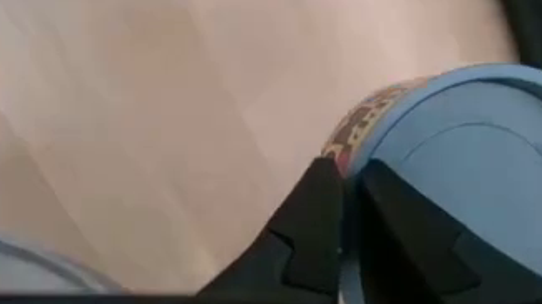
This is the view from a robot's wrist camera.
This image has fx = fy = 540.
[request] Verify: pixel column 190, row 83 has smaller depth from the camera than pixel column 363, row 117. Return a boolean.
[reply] false
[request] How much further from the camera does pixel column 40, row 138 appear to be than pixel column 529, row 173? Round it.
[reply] 0.13 m
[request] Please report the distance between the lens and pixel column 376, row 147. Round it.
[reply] 0.10 m
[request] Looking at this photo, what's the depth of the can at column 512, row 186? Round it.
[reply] 0.11 m
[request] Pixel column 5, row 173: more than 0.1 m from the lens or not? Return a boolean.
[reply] true
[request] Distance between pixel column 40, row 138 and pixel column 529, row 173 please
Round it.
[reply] 0.21 m
